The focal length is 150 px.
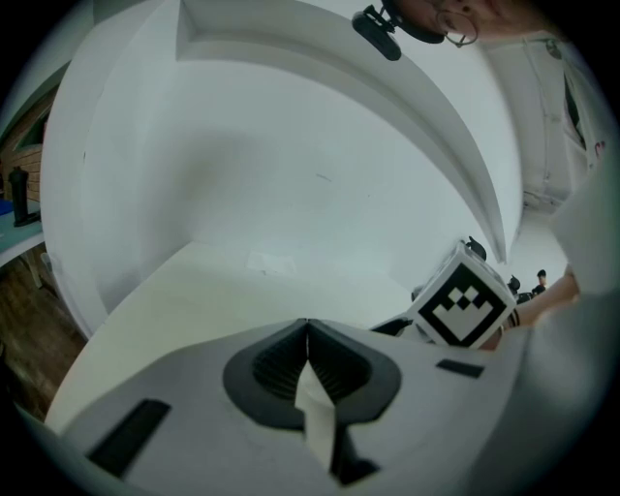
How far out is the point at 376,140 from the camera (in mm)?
403

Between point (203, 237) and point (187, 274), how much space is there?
0.161 metres

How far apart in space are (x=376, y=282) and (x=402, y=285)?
0.326 metres

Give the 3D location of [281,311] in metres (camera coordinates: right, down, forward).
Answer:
(-0.054, 0.122, 0.263)

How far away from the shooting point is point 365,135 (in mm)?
388

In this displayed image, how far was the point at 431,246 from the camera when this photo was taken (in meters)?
0.670

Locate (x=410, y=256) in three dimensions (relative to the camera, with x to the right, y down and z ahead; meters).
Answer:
(0.495, 0.041, 0.638)

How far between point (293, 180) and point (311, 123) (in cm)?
17.9

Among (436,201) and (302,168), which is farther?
(436,201)

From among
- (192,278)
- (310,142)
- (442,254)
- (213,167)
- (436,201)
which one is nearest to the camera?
(192,278)

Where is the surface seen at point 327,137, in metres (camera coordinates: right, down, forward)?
(0.053, -0.326, 0.367)

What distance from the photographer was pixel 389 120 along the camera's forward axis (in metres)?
0.384

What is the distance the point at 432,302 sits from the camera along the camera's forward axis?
85mm

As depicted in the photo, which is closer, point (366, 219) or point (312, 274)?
point (312, 274)

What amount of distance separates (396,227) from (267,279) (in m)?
0.530

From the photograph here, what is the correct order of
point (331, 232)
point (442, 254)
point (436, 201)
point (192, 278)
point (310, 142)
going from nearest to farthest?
point (192, 278)
point (310, 142)
point (331, 232)
point (436, 201)
point (442, 254)

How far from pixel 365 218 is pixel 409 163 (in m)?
0.300

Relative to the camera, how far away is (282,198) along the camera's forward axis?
0.400 m

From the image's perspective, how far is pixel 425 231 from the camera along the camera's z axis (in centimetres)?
61.1

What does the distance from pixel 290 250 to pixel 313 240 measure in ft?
0.267

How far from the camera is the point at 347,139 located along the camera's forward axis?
38.1cm

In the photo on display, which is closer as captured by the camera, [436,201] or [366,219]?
[366,219]

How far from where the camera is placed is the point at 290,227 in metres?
0.436
